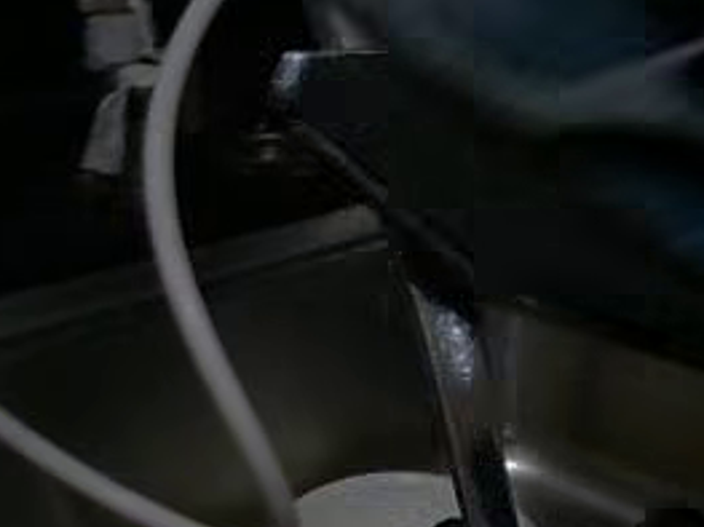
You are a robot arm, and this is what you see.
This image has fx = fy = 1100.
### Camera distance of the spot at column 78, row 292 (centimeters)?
About 49.7 centimeters.

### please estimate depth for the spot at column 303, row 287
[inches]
About 22.4 inches.

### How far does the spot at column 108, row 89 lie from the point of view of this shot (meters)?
About 0.564 meters.

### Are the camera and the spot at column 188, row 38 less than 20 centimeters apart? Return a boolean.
False

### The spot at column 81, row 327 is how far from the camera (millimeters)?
About 491 millimeters.

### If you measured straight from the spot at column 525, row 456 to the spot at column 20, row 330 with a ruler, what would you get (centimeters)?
About 33.2 centimeters.

